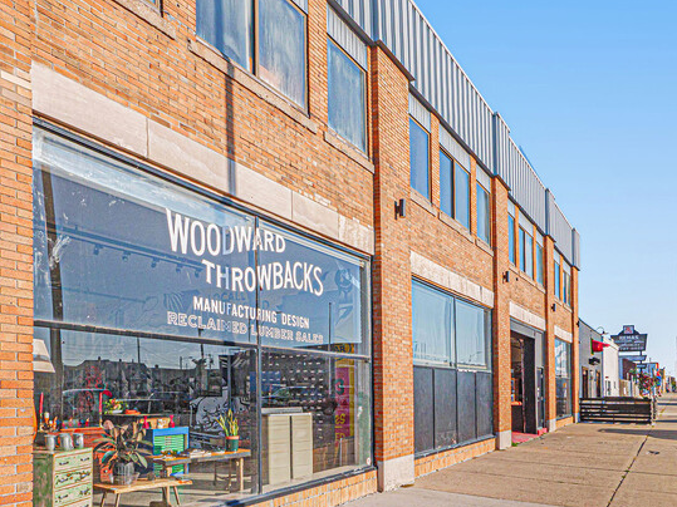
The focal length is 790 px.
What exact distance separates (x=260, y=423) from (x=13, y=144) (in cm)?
457

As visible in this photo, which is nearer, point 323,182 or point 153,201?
point 153,201

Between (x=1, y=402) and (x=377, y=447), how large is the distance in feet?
24.1

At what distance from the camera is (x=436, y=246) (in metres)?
15.6

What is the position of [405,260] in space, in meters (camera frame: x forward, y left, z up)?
(13.67, -1.15, -0.12)

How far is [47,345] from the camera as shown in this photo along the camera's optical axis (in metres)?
6.63

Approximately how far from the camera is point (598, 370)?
45479mm

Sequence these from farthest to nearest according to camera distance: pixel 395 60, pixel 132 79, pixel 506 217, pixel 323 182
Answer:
1. pixel 506 217
2. pixel 395 60
3. pixel 323 182
4. pixel 132 79

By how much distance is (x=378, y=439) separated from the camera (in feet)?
40.2

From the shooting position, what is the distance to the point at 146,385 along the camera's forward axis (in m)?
7.75

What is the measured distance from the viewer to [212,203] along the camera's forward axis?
8.74 meters

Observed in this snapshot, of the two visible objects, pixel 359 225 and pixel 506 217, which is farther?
pixel 506 217

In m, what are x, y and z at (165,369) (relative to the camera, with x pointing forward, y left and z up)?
(7.97, 1.72, -1.16)

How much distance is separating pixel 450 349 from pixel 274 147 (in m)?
8.05

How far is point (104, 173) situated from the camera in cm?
731

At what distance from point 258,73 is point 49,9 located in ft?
11.3

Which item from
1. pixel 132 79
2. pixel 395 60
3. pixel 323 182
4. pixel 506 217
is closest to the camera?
pixel 132 79

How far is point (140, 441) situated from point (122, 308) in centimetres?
132

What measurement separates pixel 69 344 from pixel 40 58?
94.4 inches

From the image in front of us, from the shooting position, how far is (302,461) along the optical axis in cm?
1031

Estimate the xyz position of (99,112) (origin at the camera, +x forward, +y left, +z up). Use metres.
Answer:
(7.10, 2.11, 1.25)

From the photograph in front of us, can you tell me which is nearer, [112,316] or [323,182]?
[112,316]

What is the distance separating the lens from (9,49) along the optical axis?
20.4ft
